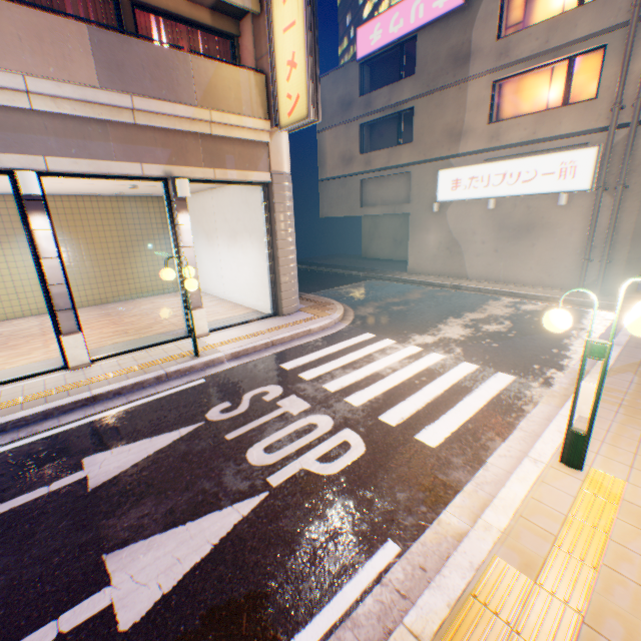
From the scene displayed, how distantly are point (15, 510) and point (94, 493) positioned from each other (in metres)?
0.87

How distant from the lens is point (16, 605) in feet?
9.71

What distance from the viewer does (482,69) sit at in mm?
13609

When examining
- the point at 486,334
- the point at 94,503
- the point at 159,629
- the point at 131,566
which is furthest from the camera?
the point at 486,334

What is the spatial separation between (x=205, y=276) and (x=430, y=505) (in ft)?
45.5

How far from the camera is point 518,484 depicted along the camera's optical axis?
379 centimetres

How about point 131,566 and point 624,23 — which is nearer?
point 131,566

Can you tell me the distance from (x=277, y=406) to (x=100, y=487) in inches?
111

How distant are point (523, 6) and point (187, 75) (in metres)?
13.9

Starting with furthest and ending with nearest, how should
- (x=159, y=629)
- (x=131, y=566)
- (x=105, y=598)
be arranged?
(x=131, y=566) > (x=105, y=598) > (x=159, y=629)

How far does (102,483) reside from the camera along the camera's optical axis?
4.34 meters

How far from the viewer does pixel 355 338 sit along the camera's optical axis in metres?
9.29

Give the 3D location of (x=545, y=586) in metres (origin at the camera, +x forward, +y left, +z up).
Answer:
(2.74, -1.93, -2.28)

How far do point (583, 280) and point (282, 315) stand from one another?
1160 centimetres

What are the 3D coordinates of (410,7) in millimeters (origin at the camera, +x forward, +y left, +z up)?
(15047, -4208, 14694)

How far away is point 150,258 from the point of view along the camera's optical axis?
1466 centimetres

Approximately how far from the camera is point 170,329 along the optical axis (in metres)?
10.1

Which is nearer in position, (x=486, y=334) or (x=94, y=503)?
(x=94, y=503)

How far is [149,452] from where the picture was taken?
4.91 meters

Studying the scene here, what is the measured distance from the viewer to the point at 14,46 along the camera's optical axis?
5.69 meters

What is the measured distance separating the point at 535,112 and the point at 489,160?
87.4 inches

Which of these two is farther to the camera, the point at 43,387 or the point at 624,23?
the point at 624,23

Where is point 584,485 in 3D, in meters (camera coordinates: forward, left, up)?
(3.73, -3.07, -1.92)
